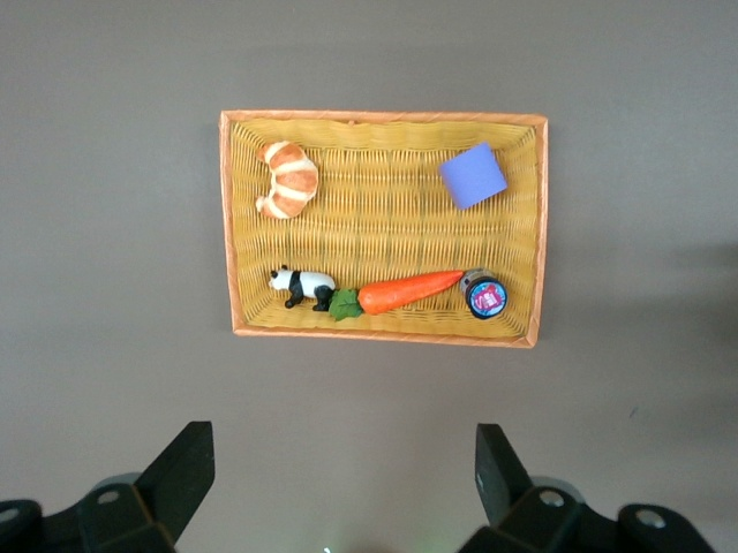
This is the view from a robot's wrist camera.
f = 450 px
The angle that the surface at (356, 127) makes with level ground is 62 degrees.
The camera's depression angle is 80 degrees.
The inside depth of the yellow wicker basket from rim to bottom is 6cm.
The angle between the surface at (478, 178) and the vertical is 86 degrees.
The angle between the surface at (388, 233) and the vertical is 89 degrees.
